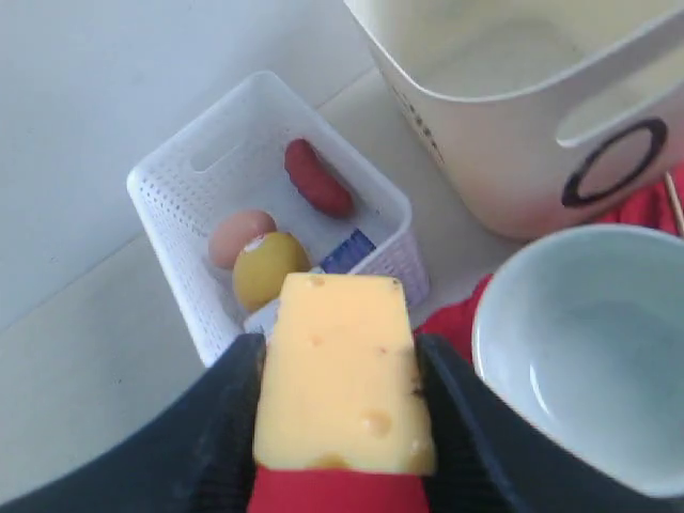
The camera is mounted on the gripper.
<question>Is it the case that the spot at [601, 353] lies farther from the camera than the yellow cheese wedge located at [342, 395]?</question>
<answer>yes</answer>
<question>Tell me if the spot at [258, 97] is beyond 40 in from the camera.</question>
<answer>no</answer>
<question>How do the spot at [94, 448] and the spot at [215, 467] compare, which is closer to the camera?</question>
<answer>I'd say the spot at [215, 467].</answer>
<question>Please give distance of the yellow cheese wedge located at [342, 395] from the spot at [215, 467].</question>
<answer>They're about 1.4 in apart.</answer>
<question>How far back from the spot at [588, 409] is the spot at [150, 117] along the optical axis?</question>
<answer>Something like 6.7 in.</answer>
